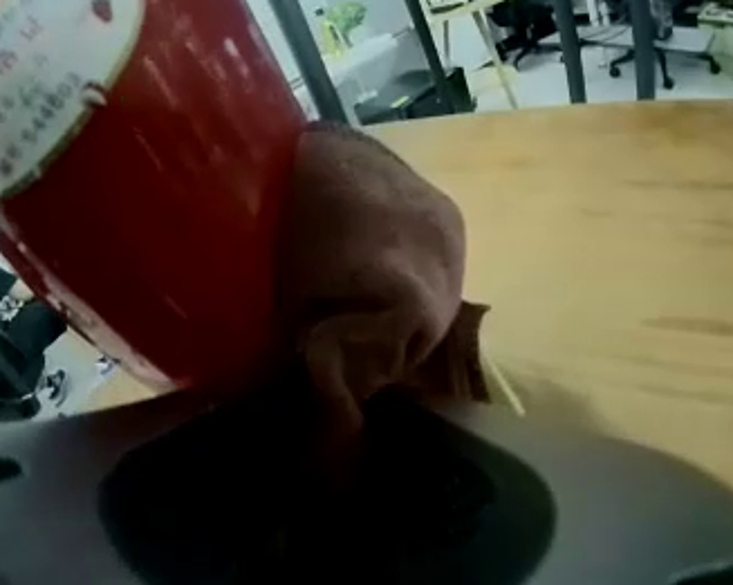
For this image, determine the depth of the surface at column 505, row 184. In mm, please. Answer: 293
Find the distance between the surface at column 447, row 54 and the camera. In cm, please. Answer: 153.0
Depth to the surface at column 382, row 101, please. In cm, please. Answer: 133.9
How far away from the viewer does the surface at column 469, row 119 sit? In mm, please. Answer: 394
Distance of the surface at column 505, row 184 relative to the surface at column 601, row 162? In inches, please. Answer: 3.6
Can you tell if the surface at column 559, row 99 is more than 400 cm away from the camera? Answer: no
